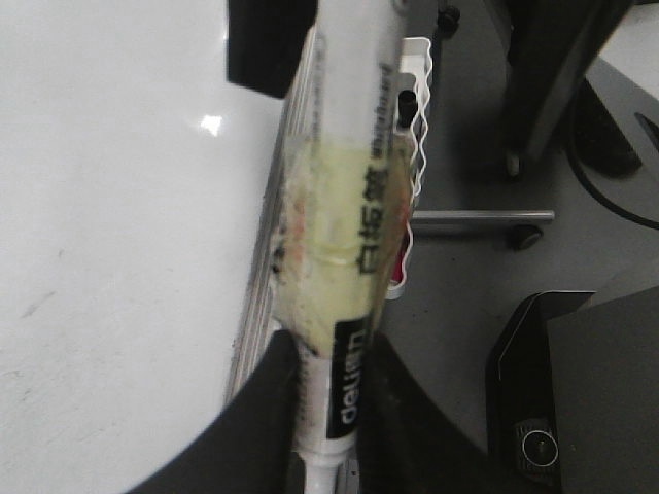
<question>Determine whether the spot at x=275, y=90 is located at a distance greater than 35 cm from the camera.</question>
<answer>No</answer>
<question>Is it the case that the spot at x=541, y=242 is closer to the camera than the spot at x=117, y=86?</question>
<answer>No</answer>
<question>Of the spot at x=47, y=34 and the spot at x=544, y=460, which one is farther from the camera? Tell me briefly.</question>
<answer>the spot at x=544, y=460</answer>
<question>what depth is the spot at x=77, y=263 at
No need to be exact. Tell me briefly.</question>
<answer>Depth: 18 cm.</answer>
<question>Give the depth of the spot at x=582, y=273 relative to the camera. No need to be exact. Tell me briefly.</question>
<answer>Maybe 103 cm.</answer>
<question>Estimate how far the spot at x=582, y=273 lies from the spot at x=544, y=460 in the physical scene. No need to be exact. Tell me briefly.</question>
<answer>They're about 39 cm apart.</answer>
<question>Using depth, how far is the spot at x=47, y=34 from the spot at x=77, y=263? No need to be exact. Tell me briefly.</question>
<answer>I get 9 cm.</answer>
